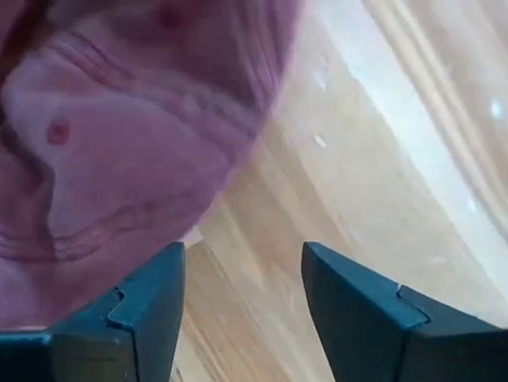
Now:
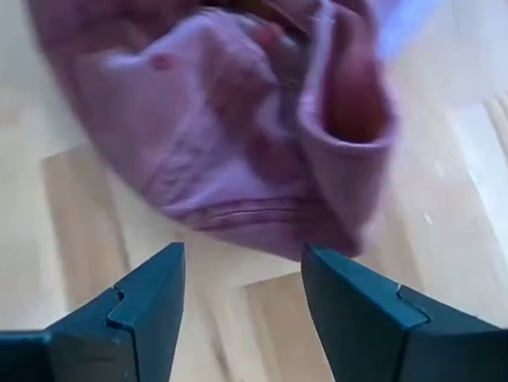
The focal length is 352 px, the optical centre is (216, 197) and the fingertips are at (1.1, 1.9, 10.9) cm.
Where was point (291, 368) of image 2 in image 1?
[220, 344]
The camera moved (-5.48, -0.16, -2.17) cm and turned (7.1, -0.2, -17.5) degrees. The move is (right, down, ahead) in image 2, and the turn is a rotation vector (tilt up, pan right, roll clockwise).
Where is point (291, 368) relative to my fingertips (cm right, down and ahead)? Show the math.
Match in image 1: (220, 344)
Lens distortion: small
Without the rotation = (220, 344) rotated by (-7.1, 0.2, 17.5) degrees = (167, 392)
Shift in x = 167 - 291 = -124 px
Pixels from centre = 167 - 216 = -49 px
Depth = (focal length · move right - pixels from centre · move ahead) / shift = (352 · (-5.48) - (-49) · (-2.17)) / (-124) = (-1928.96 - 106.33) / (-124) = -2035.29 / (-124) = 16.4 cm
Right of the camera = (x - centre x) · depth / focal length = (291 - 216) · 16.4 / 352 = 3.5 cm
Down from the camera = (y - centre y) · depth / focal length = (368 - 197) · 16.4 / 352 = 8.0 cm
Offset = (right, down, depth) - fingertips = (3.5, 8.0, 16.4) - (1.1, 1.9, 10.9) = (2.4, 6.1, 5.5) cm
Between the fingers? no
